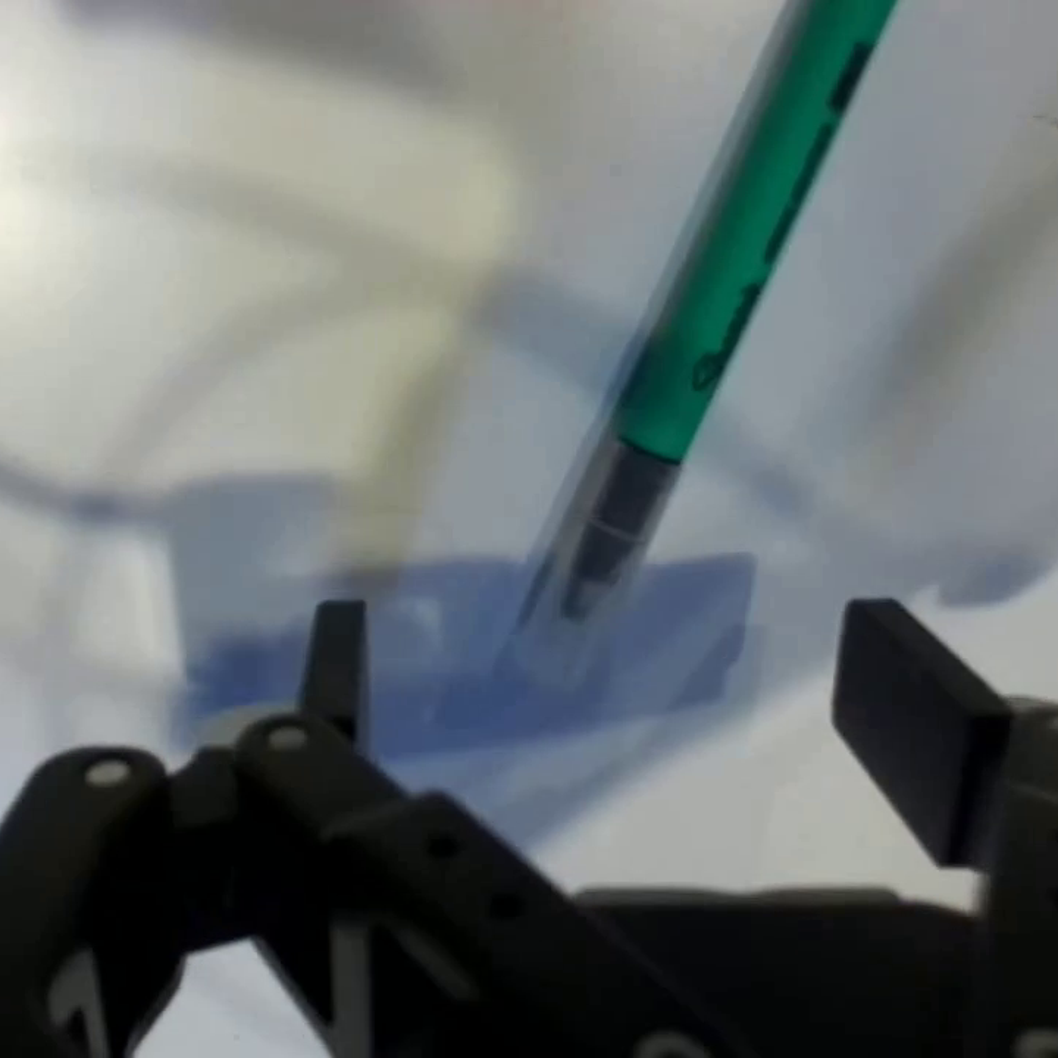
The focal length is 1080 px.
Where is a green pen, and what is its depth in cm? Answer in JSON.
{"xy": [604, 534], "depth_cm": 16.9}
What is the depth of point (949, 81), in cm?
15.6
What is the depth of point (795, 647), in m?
0.191
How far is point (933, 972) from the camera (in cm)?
8.8
